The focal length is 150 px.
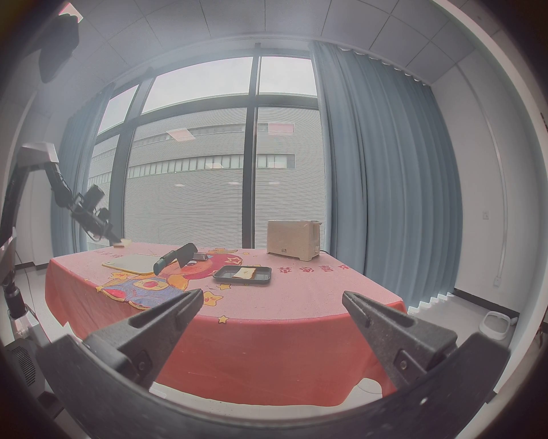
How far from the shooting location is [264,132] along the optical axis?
1126 mm

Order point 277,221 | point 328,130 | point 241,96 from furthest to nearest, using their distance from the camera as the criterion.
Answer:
point 241,96, point 328,130, point 277,221

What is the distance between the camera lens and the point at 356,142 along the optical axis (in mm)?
872

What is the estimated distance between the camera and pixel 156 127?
1149 millimetres

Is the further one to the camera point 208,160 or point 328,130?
point 208,160

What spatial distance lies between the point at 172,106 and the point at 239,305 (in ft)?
5.985

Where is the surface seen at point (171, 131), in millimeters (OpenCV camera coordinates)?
(-1001, -870, 1151)

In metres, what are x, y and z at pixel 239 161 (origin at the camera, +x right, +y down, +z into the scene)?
(-0.279, -0.484, 1.166)

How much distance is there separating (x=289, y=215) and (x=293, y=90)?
1.185 meters

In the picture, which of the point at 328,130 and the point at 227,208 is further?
the point at 227,208

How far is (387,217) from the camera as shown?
0.966 metres

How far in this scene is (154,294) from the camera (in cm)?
25.7

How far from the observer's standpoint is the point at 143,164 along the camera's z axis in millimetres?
1168

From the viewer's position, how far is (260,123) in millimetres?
1122

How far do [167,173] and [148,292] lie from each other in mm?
1293

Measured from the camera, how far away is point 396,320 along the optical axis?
0.052 meters

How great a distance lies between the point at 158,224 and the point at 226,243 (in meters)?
0.711

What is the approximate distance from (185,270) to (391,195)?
4.456 ft

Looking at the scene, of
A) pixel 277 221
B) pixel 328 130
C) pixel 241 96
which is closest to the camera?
pixel 277 221

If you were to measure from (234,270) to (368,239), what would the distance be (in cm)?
96.1

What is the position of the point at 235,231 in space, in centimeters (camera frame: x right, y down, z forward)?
(-31.1, 9.1, 118.6)

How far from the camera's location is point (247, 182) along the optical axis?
1041mm

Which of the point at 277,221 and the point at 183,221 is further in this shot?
the point at 183,221
